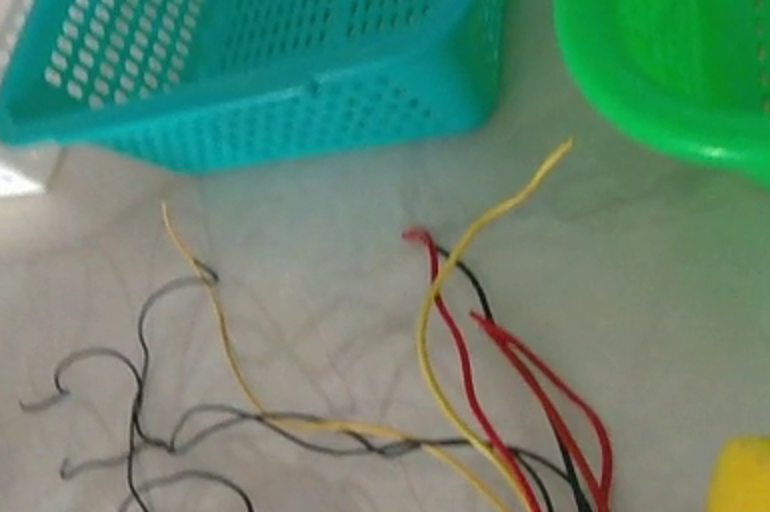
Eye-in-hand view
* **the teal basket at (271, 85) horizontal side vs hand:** Left.
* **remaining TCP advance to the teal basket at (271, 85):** 0.205m.
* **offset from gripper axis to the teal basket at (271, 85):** Left by 0.013m, down by 0.021m.
